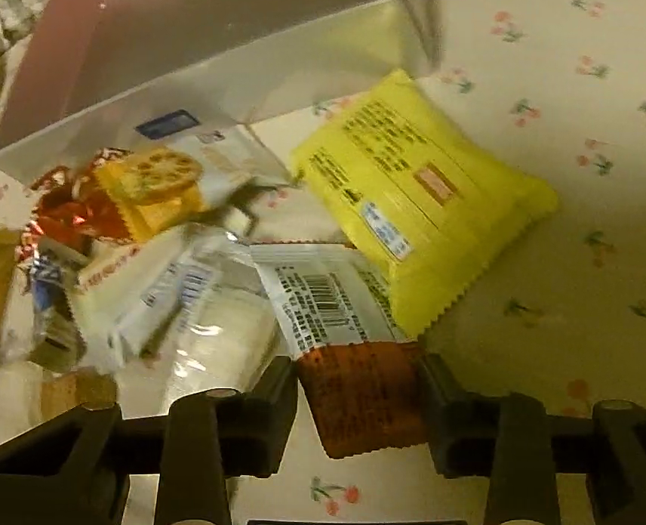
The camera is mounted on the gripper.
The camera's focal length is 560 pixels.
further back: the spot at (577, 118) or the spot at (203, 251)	spot at (203, 251)
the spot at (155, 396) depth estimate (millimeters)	224
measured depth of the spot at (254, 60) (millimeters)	220
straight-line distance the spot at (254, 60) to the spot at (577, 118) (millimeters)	130
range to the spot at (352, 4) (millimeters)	259
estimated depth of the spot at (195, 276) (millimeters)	218
